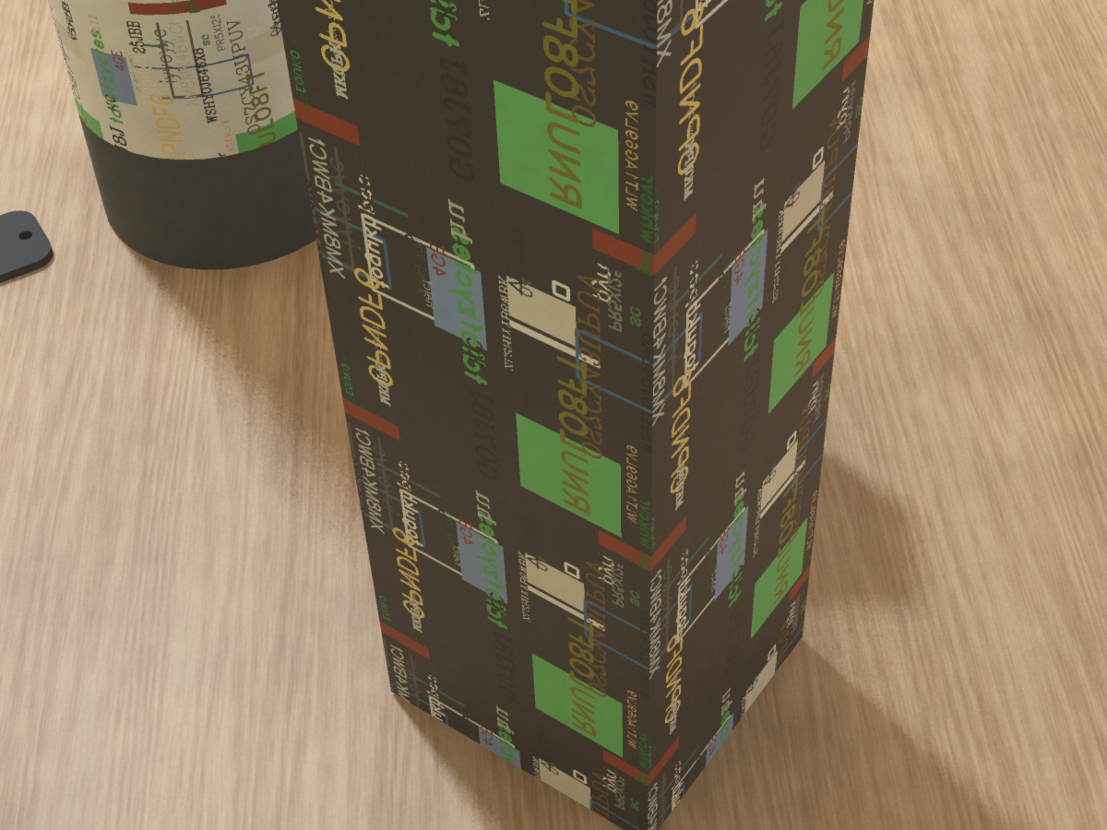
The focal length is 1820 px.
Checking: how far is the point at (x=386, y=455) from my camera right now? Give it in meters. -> Approx. 0.351 m.
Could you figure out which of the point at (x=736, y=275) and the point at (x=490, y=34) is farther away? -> The point at (x=736, y=275).
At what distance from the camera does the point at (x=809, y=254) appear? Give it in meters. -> Approx. 0.322 m.
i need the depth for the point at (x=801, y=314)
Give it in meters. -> Approx. 0.332 m.
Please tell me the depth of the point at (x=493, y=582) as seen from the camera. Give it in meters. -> Approx. 0.357 m.
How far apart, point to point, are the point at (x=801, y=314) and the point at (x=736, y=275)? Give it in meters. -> Approx. 0.038 m.
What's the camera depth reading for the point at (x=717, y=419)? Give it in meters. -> Approx. 0.318 m.
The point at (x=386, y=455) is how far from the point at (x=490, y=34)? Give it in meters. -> Approx. 0.114 m.
